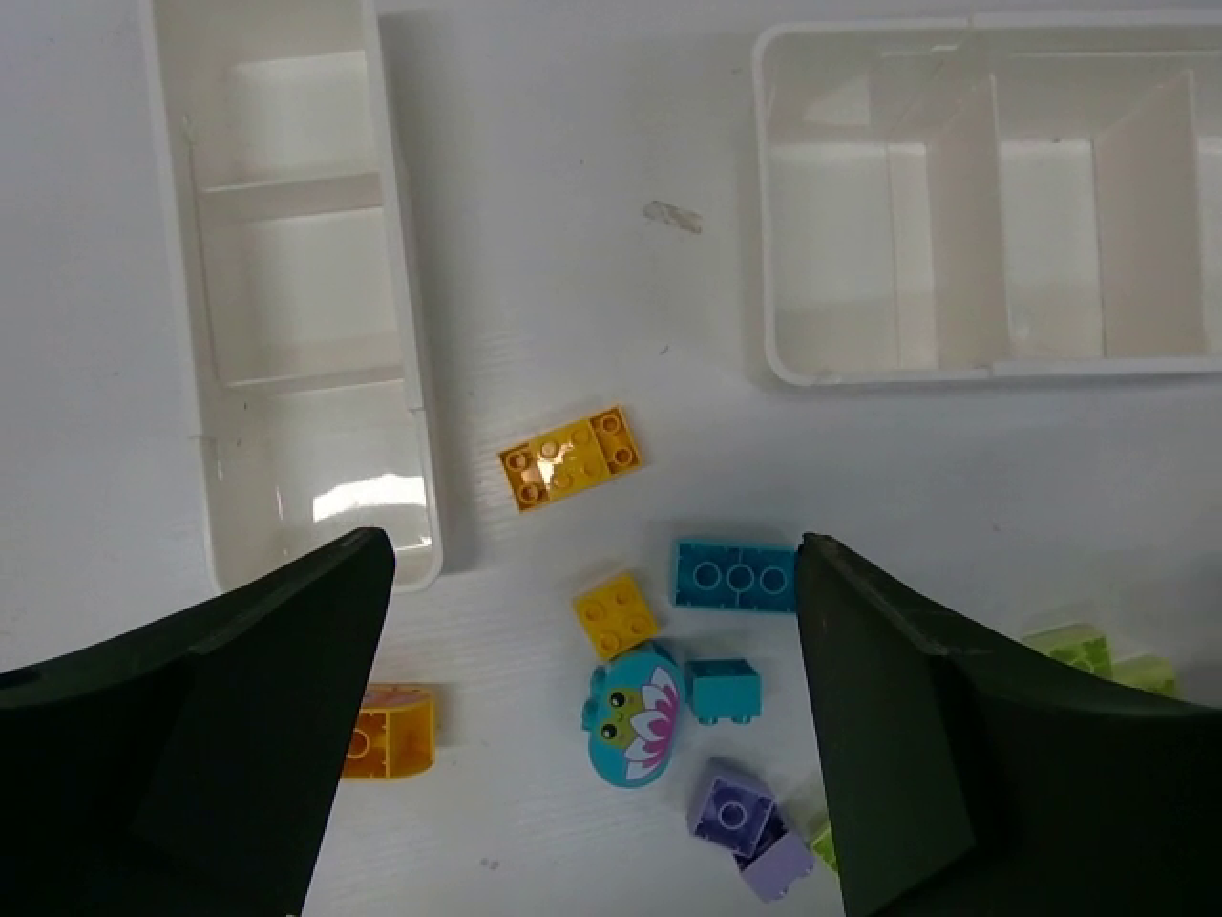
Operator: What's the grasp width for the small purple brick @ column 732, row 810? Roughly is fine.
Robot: 4 centimeters
